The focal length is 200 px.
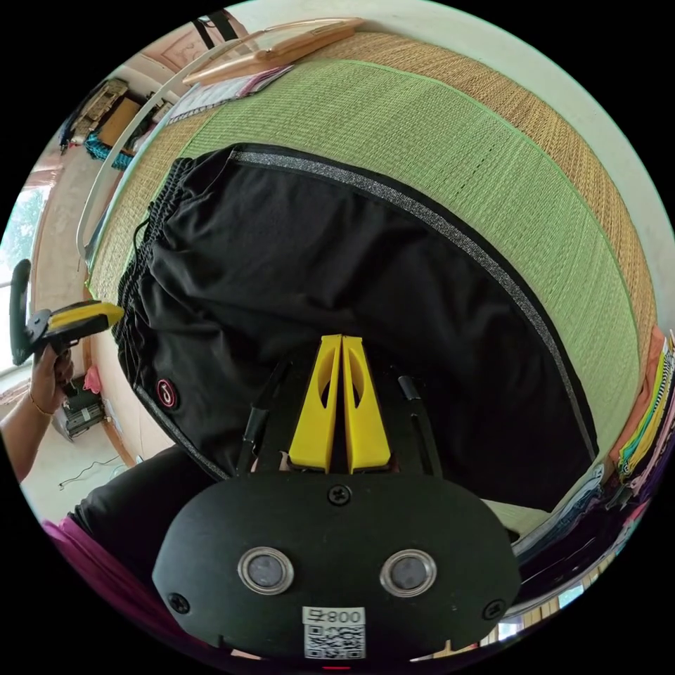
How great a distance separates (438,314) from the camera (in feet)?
0.550

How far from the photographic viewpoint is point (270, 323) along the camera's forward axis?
0.614 ft

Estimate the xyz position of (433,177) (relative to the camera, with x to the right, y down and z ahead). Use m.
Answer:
(0.097, -0.171, 0.150)

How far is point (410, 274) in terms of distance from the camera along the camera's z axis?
167mm

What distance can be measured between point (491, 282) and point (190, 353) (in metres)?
0.345

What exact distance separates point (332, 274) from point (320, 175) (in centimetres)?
11.0

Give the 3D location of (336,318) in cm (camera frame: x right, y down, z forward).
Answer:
(-0.4, -2.1, 18.0)

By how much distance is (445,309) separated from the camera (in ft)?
0.546

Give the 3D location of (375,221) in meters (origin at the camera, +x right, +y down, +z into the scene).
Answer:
(0.033, -0.112, 0.163)

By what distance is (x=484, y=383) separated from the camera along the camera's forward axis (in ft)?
0.554

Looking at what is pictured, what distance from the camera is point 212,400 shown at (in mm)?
207

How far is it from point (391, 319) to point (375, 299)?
0.023 meters

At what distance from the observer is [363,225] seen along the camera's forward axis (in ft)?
0.540

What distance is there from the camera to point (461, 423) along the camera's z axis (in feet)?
0.580

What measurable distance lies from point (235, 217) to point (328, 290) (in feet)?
0.475

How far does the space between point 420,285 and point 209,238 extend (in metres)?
0.241

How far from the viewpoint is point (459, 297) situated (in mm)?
163

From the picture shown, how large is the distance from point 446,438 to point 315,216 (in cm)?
26.4
